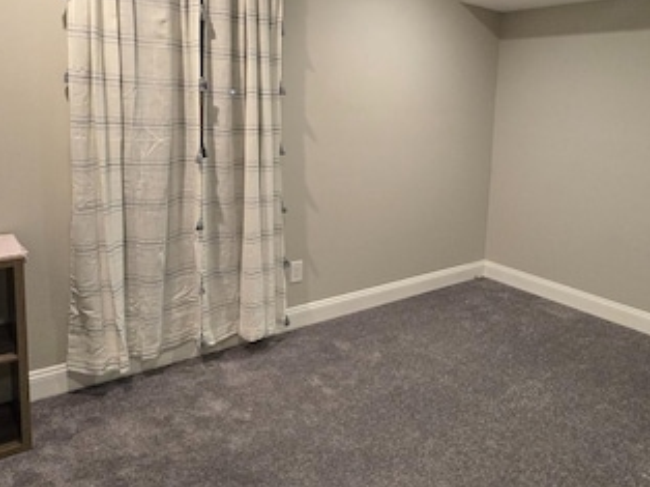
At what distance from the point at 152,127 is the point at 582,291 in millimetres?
2942

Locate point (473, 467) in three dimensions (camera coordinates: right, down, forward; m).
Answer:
(0.59, 0.85, 1.98)

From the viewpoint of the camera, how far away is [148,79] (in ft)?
7.80

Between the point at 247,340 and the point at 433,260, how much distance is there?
1577 millimetres

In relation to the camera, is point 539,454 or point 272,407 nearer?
point 539,454

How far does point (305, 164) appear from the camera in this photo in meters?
3.04

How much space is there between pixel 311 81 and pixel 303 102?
0.13m

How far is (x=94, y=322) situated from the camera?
2.49 meters

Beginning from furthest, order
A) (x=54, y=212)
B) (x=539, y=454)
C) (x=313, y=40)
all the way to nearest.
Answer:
(x=313, y=40) > (x=54, y=212) > (x=539, y=454)

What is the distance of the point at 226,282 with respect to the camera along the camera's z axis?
2.87 meters

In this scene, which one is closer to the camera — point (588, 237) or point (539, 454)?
point (539, 454)

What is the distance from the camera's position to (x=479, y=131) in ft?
12.4

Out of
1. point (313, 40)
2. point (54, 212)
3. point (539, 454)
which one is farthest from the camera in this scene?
point (313, 40)

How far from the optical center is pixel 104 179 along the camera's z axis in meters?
2.32

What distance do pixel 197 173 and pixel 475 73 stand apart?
2.27m

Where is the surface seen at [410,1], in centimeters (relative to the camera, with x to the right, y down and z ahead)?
(59, -163, 314)

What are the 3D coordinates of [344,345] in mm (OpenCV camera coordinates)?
(150, 562, 3010)

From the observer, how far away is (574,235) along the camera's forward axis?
134 inches

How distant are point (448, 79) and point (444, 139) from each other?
0.44 metres

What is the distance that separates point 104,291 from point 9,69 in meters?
1.00

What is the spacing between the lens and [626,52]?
114 inches

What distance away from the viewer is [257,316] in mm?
2884

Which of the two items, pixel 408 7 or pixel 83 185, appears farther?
pixel 408 7
